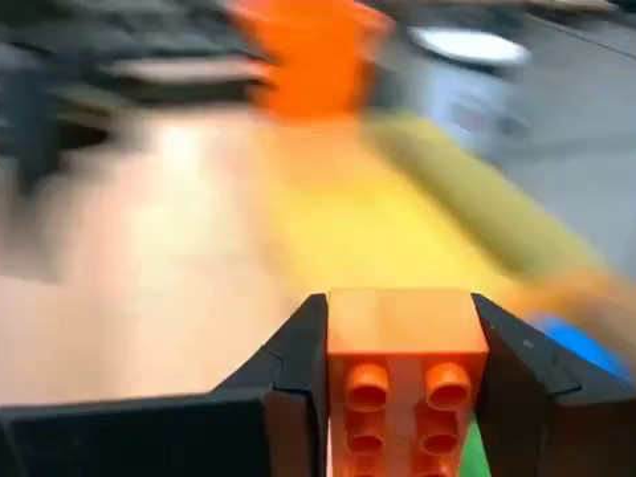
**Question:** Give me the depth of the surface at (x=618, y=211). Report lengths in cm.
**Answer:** 197.6 centimeters

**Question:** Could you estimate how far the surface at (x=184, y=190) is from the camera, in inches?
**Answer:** 17.2 inches

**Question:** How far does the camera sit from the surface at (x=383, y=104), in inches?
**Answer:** 26.2 inches

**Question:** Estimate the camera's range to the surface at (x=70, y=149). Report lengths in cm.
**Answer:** 18.7 centimeters

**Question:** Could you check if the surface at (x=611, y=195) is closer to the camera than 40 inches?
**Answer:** no

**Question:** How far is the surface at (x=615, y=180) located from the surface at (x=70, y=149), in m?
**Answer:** 2.682 meters

